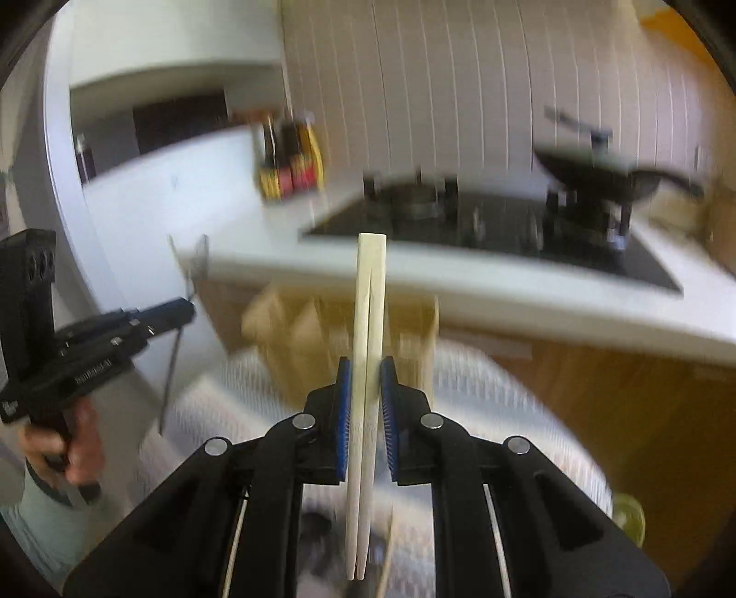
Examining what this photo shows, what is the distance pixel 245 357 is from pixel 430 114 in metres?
0.81

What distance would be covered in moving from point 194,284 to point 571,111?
1140 mm

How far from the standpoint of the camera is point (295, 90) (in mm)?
797

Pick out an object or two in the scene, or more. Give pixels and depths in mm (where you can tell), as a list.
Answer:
- wok [593,175]: 328 mm
- basket [299,340]
- counter [460,275]: 356 mm
- spoon [202,257]: 532 mm
- cloth [483,391]: 321 mm

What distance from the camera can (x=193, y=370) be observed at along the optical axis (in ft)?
2.23

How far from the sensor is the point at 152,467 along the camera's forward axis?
0.27m

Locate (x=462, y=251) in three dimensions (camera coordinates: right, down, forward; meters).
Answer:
(0.144, -0.072, 0.407)

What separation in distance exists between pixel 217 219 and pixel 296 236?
34.0 cm

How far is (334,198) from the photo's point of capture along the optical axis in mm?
759

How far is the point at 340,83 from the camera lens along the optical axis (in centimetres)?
73.6

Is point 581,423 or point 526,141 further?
point 526,141

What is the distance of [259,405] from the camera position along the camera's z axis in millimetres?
356

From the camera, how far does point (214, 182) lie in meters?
0.66

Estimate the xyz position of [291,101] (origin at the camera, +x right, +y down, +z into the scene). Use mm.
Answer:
(-278, -724, 828)

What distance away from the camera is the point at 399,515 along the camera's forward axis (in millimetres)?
219

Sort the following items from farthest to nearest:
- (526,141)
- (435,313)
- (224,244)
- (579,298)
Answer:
(526,141)
(224,244)
(579,298)
(435,313)

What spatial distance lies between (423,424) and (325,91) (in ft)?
3.38

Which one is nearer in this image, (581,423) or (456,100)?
(581,423)
